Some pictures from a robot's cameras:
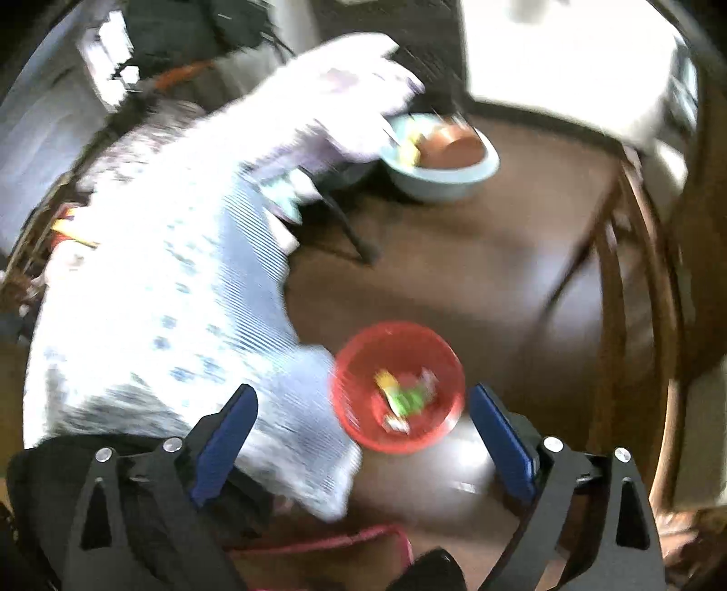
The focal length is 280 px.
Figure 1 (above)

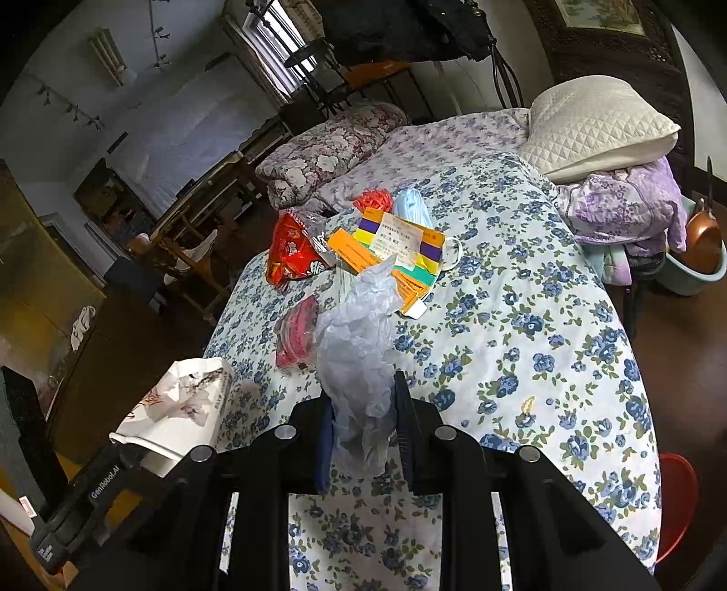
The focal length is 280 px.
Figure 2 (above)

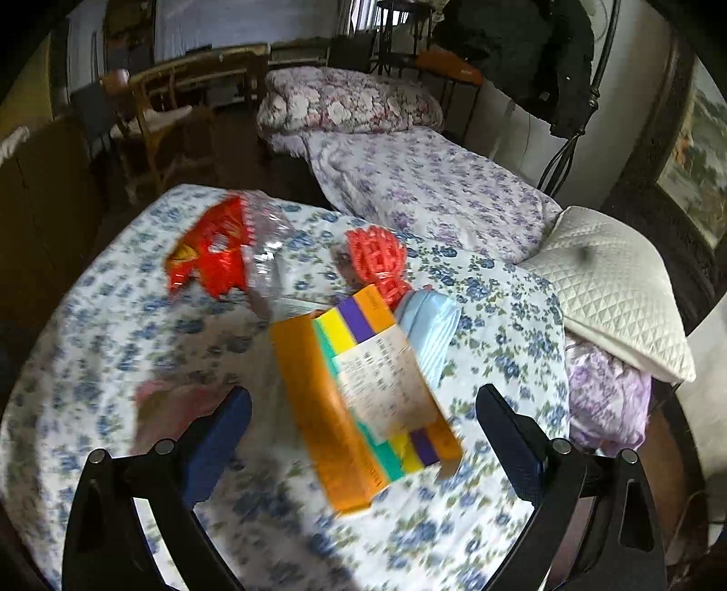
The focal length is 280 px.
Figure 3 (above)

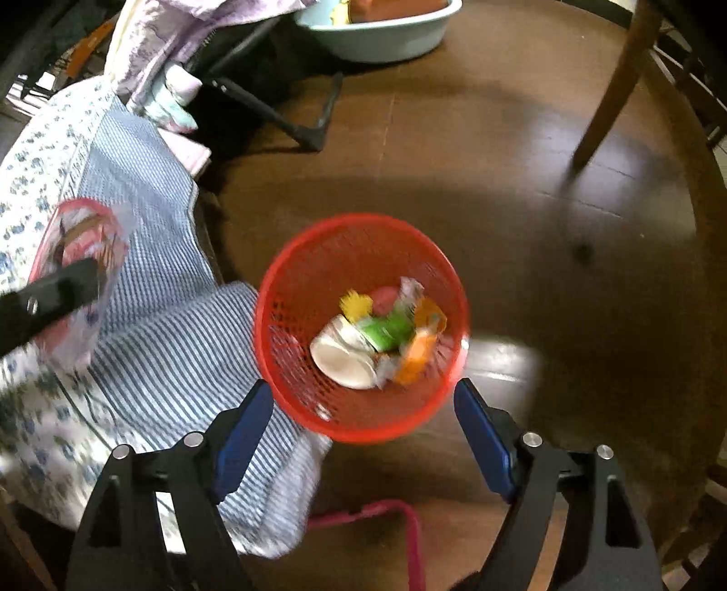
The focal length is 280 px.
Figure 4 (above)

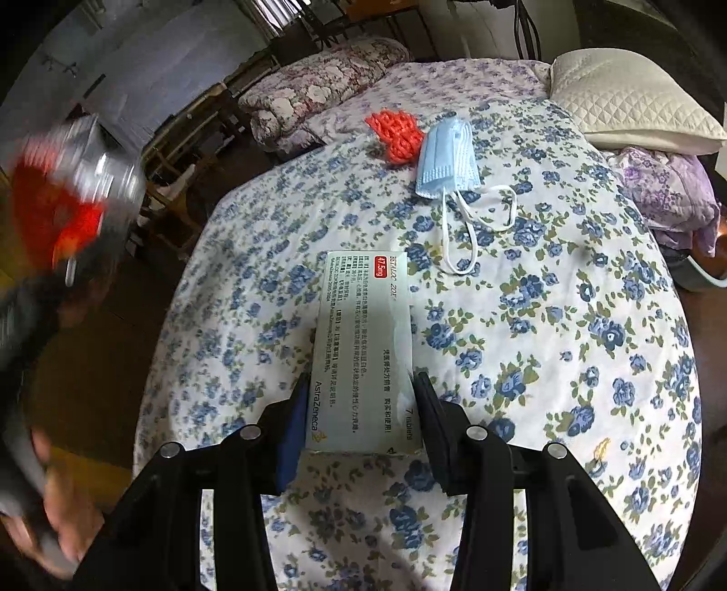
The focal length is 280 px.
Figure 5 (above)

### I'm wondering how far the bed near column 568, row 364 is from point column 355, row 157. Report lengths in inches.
10.7

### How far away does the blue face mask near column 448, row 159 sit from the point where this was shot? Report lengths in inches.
6.3

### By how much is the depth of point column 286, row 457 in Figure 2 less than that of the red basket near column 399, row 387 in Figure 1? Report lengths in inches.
19.6

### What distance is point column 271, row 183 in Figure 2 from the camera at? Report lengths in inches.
49.8

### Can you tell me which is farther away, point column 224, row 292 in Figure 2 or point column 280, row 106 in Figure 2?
point column 280, row 106 in Figure 2

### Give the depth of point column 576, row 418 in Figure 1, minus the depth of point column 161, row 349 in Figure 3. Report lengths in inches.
11.9

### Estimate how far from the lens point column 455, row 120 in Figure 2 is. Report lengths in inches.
38.1

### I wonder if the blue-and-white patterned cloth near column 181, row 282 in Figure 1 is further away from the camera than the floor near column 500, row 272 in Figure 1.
No

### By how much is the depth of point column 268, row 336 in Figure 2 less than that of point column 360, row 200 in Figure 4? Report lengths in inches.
5.4

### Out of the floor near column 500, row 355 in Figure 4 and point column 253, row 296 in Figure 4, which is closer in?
point column 253, row 296 in Figure 4

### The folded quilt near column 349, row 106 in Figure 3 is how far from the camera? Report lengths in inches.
35.6

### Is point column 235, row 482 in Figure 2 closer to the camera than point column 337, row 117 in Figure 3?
Yes

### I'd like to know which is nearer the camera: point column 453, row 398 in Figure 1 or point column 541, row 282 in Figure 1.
point column 453, row 398 in Figure 1

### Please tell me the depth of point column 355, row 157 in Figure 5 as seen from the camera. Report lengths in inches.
10.6

